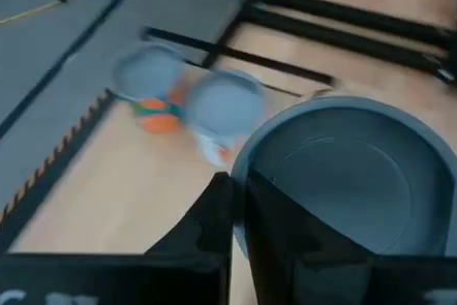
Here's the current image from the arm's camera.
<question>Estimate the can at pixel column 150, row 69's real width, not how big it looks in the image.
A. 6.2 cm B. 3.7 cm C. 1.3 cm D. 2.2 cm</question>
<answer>A</answer>
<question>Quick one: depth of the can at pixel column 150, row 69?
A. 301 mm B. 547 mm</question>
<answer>A</answer>
